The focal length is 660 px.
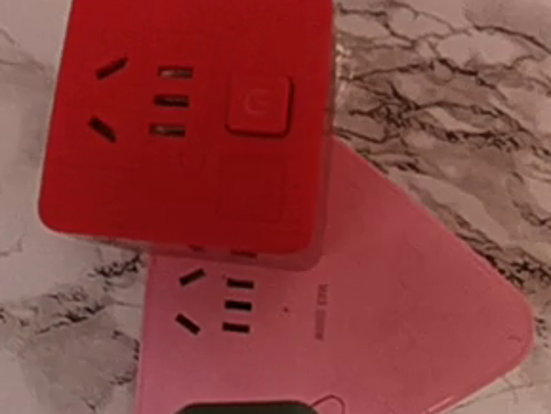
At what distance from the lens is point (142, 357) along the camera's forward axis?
0.187 m

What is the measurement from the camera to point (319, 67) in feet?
0.439

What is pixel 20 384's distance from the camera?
0.210 meters

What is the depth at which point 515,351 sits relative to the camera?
0.178 meters

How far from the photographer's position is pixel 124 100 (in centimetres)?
13.6

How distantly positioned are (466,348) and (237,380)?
6.6 cm

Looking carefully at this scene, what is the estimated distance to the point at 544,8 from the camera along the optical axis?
247 millimetres

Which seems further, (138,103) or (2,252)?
(2,252)

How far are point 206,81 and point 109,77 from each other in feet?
0.071

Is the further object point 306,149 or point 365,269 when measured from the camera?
point 365,269

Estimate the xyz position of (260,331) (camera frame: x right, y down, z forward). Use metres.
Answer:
(-0.004, 0.035, 0.185)

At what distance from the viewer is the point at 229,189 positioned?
0.432 ft

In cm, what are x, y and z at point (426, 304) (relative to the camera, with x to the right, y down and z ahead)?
(4.3, 2.7, 18.2)

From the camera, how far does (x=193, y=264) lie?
19.0cm

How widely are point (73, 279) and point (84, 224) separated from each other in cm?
9.0

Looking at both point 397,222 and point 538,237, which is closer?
point 397,222

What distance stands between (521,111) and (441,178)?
0.145 ft
